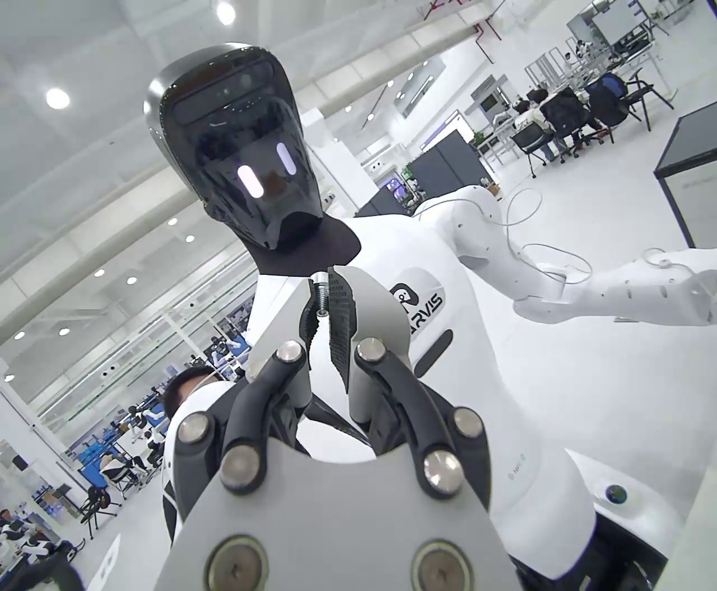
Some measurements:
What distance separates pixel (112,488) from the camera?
458 cm.

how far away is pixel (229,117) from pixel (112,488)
713 cm.

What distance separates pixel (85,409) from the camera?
533 cm.

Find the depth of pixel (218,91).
26 cm.

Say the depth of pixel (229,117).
27 cm.

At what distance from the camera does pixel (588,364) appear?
123 cm.

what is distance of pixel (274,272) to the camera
37 cm.

